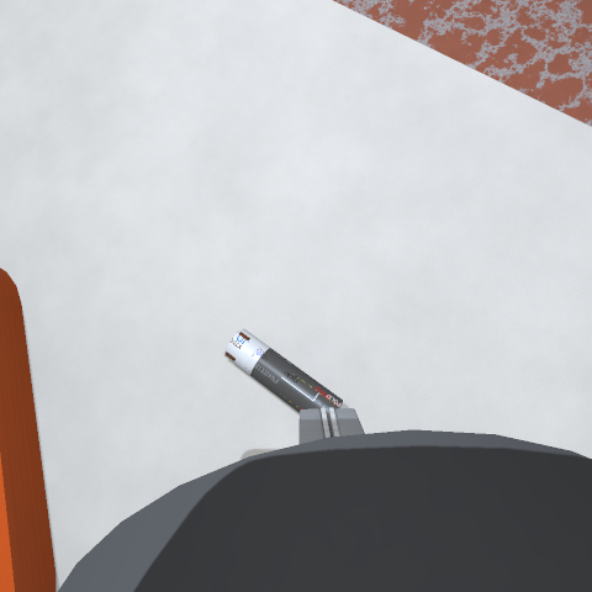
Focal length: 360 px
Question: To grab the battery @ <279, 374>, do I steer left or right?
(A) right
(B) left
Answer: (B) left

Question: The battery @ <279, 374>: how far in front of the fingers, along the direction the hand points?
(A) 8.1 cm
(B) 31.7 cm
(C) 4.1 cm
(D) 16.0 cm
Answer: (A) 8.1 cm

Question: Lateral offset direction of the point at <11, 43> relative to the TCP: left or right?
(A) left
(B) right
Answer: (A) left

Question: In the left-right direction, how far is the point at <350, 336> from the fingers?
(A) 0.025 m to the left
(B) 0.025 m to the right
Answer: (B) 0.025 m to the right

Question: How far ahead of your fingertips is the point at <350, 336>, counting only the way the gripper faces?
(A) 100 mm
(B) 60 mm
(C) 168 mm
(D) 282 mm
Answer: (A) 100 mm

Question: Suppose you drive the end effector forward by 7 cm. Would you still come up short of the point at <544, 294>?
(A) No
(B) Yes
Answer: (B) Yes

